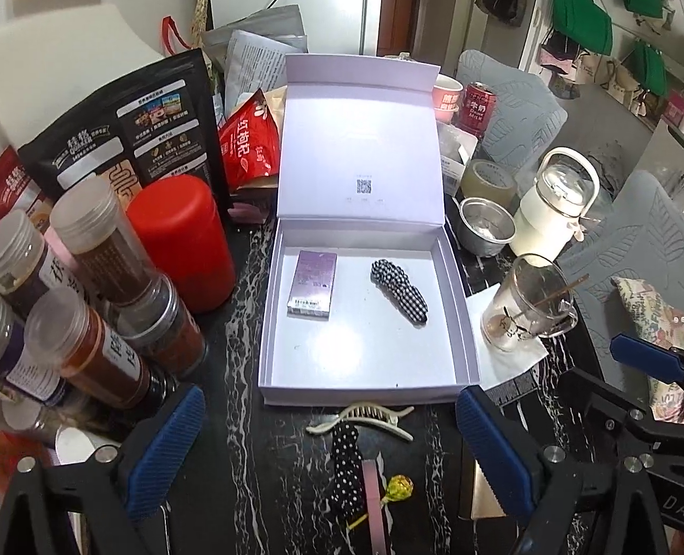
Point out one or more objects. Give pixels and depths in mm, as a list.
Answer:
- small metal bowl (486, 225): 486 mm
- pink flat clip (376, 516): 238 mm
- white bottle (557, 207): 365 mm
- dark marble table (245, 338): 362 mm
- black-and-white checkered hair clip (398, 292): 385 mm
- little yellow lollipop (395, 490): 252 mm

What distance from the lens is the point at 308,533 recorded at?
23.9cm

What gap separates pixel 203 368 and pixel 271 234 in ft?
0.71

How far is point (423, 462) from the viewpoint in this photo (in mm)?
289

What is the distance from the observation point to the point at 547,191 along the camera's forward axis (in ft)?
1.21

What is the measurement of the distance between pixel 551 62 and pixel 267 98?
177.6 cm

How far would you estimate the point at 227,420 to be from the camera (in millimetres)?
302

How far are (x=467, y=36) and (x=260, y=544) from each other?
10.799ft

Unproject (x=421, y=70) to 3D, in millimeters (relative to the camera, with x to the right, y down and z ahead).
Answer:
(118, -303, 389)

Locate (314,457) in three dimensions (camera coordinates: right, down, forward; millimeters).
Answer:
(-26, 181, 288)

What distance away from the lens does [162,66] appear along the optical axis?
0.848ft

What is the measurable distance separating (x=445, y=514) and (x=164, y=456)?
1.019 feet

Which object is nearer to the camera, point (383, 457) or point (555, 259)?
point (383, 457)

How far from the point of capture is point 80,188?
0.596 feet

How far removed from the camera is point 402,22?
2774 millimetres

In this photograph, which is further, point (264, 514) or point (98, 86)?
point (98, 86)

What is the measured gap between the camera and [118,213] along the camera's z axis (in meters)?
0.20

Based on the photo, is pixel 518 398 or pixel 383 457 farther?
pixel 518 398
